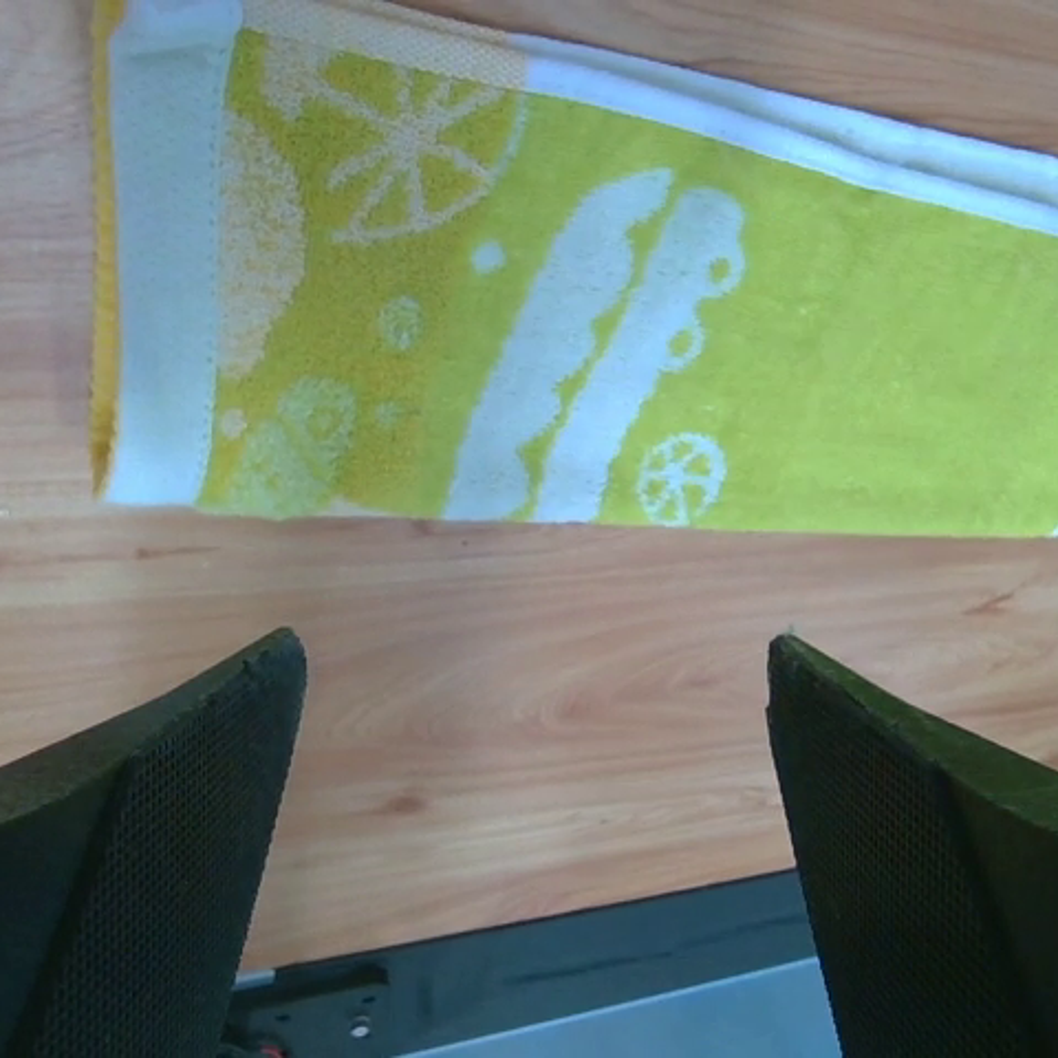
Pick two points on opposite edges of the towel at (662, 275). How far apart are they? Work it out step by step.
True size ≈ 12.9 cm
Edges: (655, 523), (668, 67)
Apparent size = √((668 - 655)² + (523 - 67)²) = 456 px
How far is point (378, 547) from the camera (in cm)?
25.6
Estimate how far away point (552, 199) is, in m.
0.201
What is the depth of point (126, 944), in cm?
8.6
